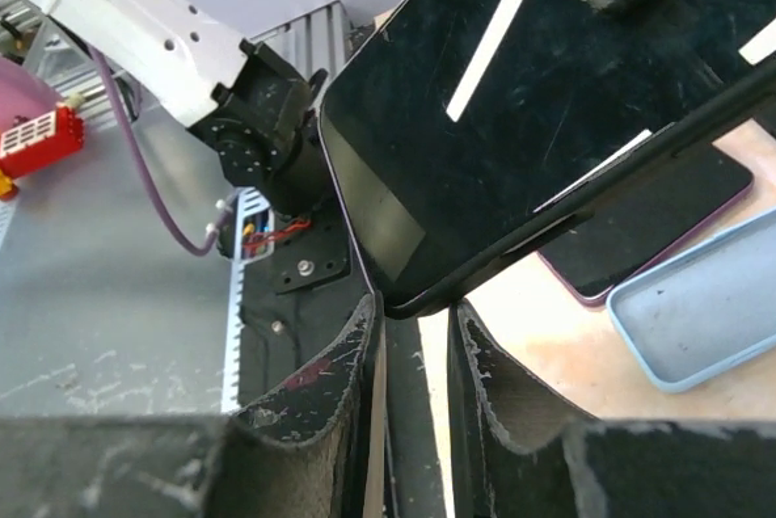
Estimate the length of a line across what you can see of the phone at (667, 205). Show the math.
Real size ~ 14.7 cm
Opposite edges: (562, 282), (732, 159)
Size in pixels = sqrt((732 - 562)**2 + (282 - 159)**2) = 210 px
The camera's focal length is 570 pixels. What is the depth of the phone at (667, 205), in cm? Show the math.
Depth = focal length * real size / size in pixels = 570 * 14.7 / 210 = 39.9 cm
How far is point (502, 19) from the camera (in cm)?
11.7
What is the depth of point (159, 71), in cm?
38.1
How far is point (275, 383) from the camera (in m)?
0.426
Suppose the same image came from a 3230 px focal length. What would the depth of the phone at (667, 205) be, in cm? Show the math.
Depth = focal length * real size / size in pixels = 3230 * 14.7 / 210 = 226.1 cm
